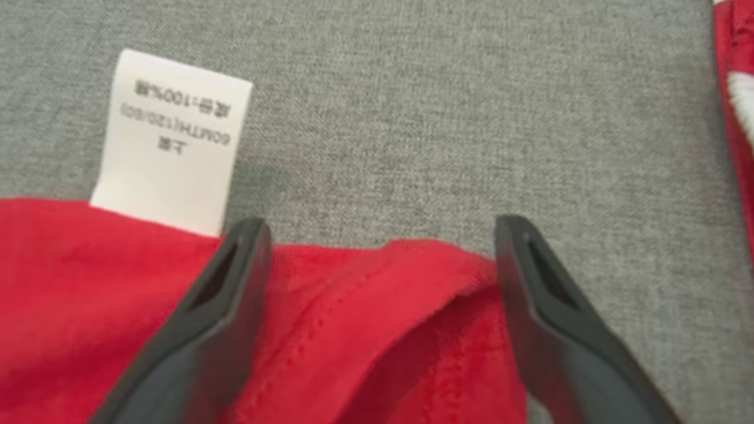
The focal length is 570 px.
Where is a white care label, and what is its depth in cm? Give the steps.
Position in the image: (179, 105)
Edge pixels: (153, 221), (186, 65)
Apparent size = √((186 - 153)² + (221 - 65)²) = 159 px
Actual size ≈ 3.0 cm
Distance = focal length · actual size / apparent size = 570 · 3.0 / 159 = 10.8 cm
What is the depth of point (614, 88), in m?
0.136
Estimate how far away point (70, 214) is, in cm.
10.5
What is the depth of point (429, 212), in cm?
11.9
